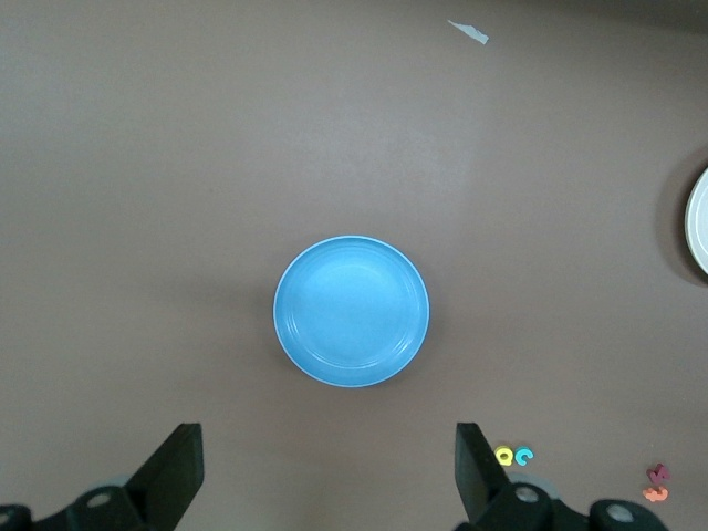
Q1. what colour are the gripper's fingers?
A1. black

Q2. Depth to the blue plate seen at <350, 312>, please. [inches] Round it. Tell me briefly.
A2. Maybe 22 inches.

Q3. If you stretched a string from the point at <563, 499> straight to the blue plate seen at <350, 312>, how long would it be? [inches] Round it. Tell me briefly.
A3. 16 inches or so.

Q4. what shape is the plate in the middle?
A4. round

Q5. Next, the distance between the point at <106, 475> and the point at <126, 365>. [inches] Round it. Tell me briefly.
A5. I'd say 7 inches.

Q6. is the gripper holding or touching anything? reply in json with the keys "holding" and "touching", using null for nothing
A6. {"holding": null, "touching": null}

